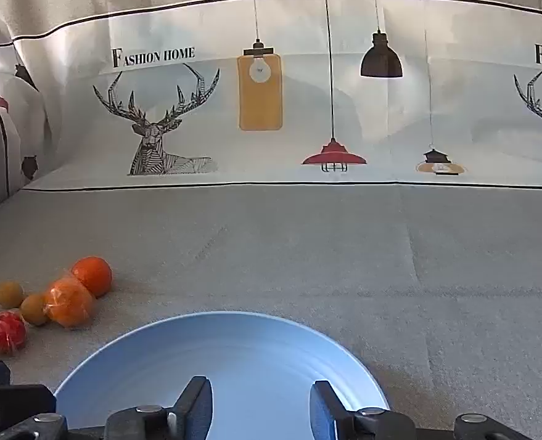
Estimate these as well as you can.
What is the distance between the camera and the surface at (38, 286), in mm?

Approx. 392 millimeters

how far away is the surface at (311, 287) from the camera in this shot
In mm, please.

Approx. 372 millimeters

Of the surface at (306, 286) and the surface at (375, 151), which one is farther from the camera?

The surface at (375, 151)

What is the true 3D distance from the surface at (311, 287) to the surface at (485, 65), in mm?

Approx. 432 millimeters

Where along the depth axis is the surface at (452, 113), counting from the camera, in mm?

Approx. 593 millimeters

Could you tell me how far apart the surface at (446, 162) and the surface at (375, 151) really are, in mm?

Approx. 93 millimeters

